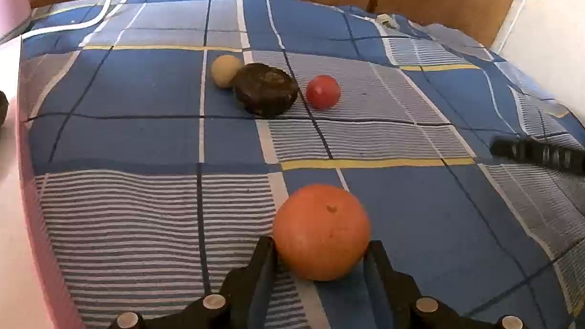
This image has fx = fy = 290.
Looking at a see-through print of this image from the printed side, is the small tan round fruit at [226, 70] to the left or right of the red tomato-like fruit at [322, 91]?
left
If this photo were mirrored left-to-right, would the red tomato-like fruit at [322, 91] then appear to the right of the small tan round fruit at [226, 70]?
no
